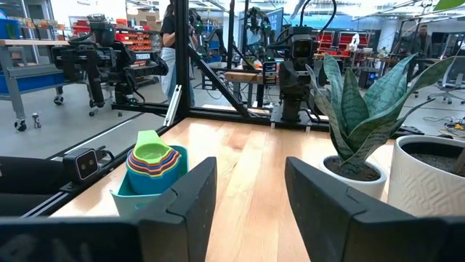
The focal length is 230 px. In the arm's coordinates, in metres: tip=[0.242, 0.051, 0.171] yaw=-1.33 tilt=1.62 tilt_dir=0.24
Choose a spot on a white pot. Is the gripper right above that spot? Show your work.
White pot: pixel (426, 189)
Going straight down, the gripper lands: below the picture
Error right in the picture ≈ 0.195 m
Error up in the picture ≈ 0.111 m
Picture right, in the arm's axes = (cos(yaw), sin(yaw)) = (cos(-1.33), sin(-1.33)) = (0.238, -0.971)
Picture up, in the arm's axes = (-sin(yaw), cos(yaw)) = (0.971, 0.238)
Move = error right × picture right + error up × picture up = 0.195 × (0.238, -0.971) + 0.111 × (0.971, 0.238) = (0.154, -0.163) m
New position = tip + move = (0.242, 0.051) + (0.154, -0.163) = (0.396, -0.112) m
Distance to move = √(0.154² + (-0.163)²) = 0.224 m
Lined up (within 0.02 m)? 0.224 ≥ 0.02, so no
